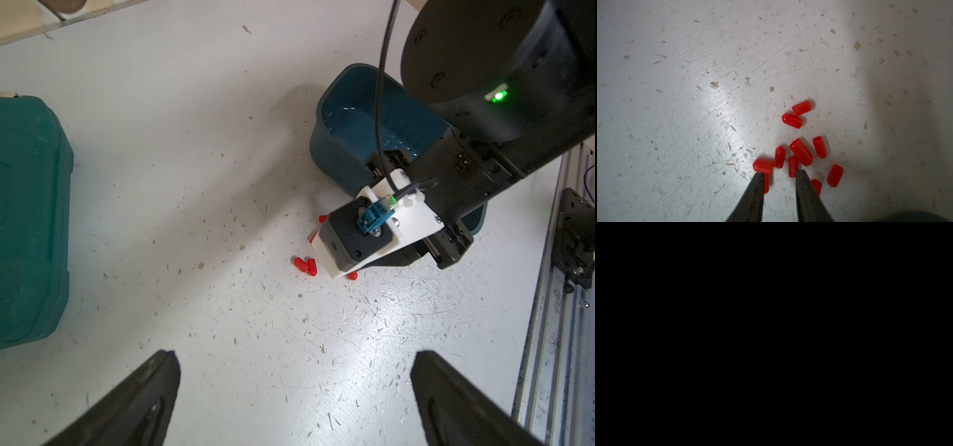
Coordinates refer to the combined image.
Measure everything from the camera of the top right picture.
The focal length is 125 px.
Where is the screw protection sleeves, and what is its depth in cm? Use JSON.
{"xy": [801, 151], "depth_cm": 11.1}
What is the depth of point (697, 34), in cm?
11.2
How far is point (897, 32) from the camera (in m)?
0.103
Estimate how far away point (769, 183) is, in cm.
12.4
